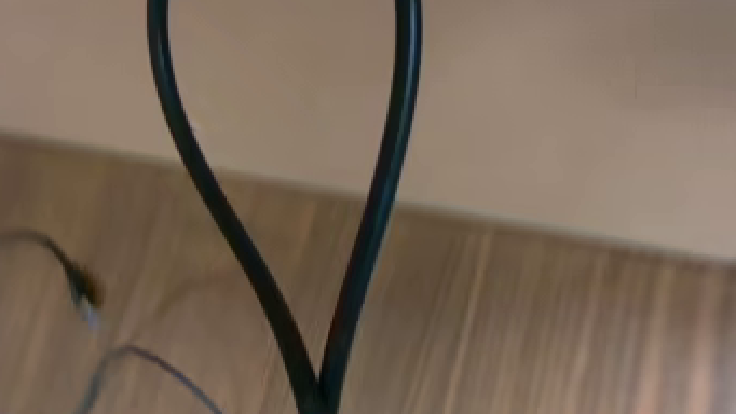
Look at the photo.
**From where this photo was taken, how far away is the spot at pixel (627,233)?
[a] 788 millimetres [b] 113 millimetres [c] 413 millimetres [d] 216 millimetres**
c

**From where the camera stands, is the spot at pixel (560,363) or the spot at pixel (642,132) closer?
[a] the spot at pixel (642,132) [b] the spot at pixel (560,363)**
a

**Is it the spot at pixel (260,35) or the spot at pixel (7,225) that's closer to the camera?
[a] the spot at pixel (260,35) [b] the spot at pixel (7,225)**
a

**depth from camera for the spot at pixel (76,296)
[a] 274 millimetres [b] 1011 millimetres [c] 526 millimetres [d] 142 millimetres**
c

**Compute the depth of the spot at pixel (98,384) in camera coordinates.
[a] 501 millimetres [b] 797 millimetres**
a

